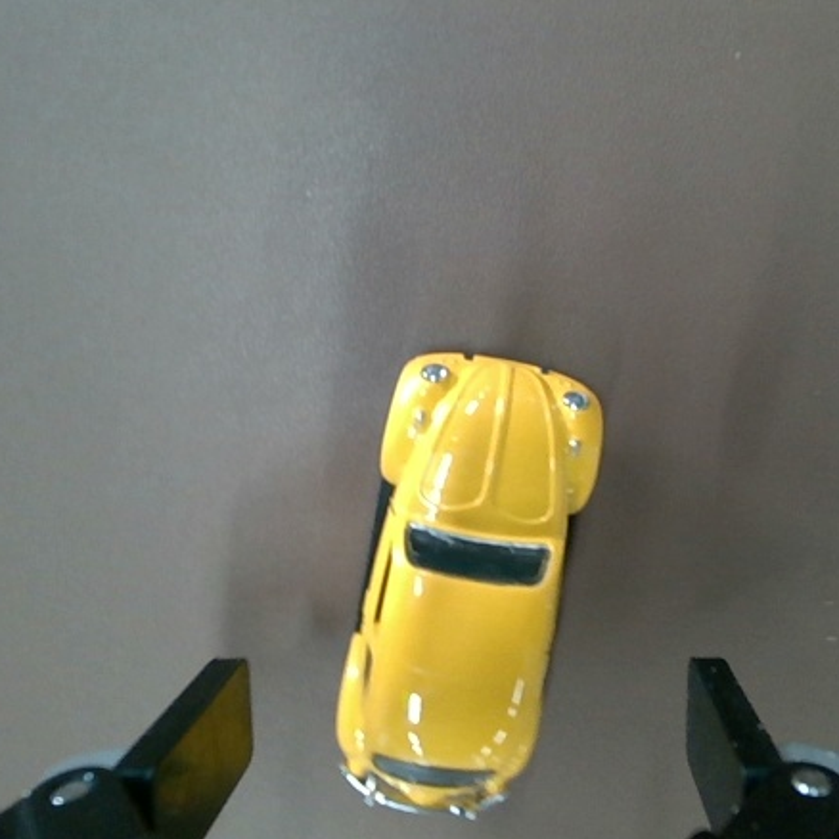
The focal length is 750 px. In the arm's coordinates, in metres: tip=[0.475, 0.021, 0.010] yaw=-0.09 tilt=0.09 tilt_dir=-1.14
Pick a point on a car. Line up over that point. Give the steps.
Car: at (468, 577)
Going straight down, the gripper lands at: (470, 672)
Offset right in the image ~ 0.001 m
Offset up in the image ~ 0.027 m
Image right, in the arm's axes = (cos(yaw), sin(yaw)) = (cos(-0.09), sin(-0.09)) = (0.996, -0.090)
Image up, in the arm's axes = (-sin(yaw), cos(yaw)) = (0.090, 0.996)
Move = offset right * image right + offset up * image up = 0.001 * (0.996, -0.090) + 0.027 * (0.090, 0.996) = (0.003, 0.027) m
Target = tip + move = (0.475, 0.021) + (0.003, 0.027) = (0.478, 0.048) m
Length of the move = sqrt(0.003**2 + 0.027**2) = 0.027 m
Lined up before the move (within 0.02 m)? 0.027 >= 0.02, so no
